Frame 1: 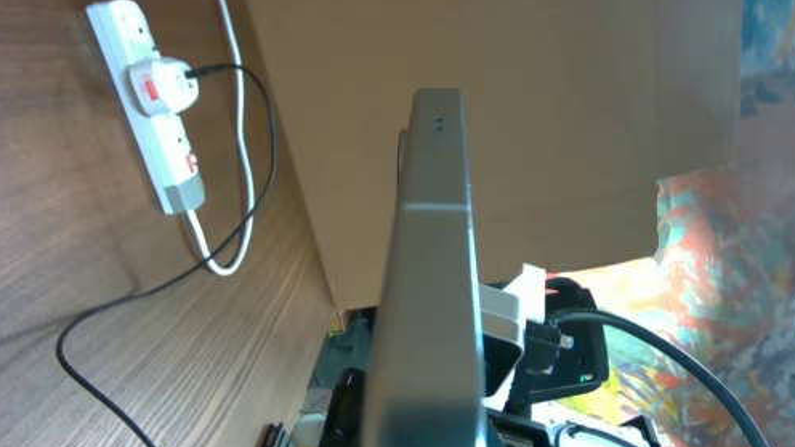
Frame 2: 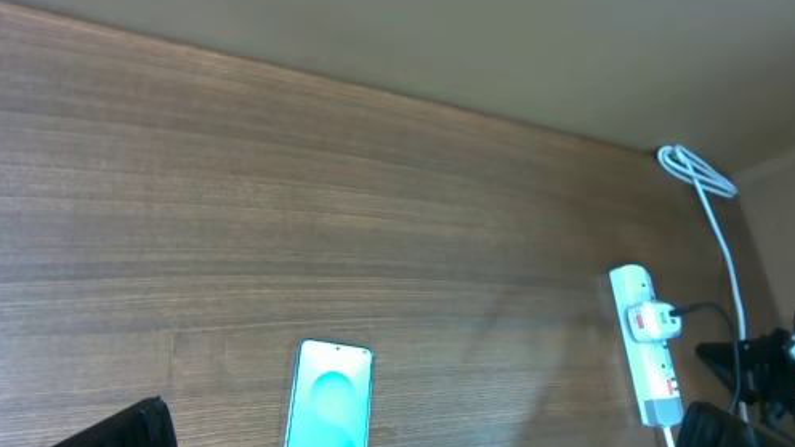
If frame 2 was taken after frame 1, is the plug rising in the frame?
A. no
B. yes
A

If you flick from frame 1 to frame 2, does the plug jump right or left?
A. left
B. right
B

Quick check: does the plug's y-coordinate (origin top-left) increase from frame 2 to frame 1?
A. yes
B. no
B

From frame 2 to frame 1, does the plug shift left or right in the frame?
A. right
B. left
B

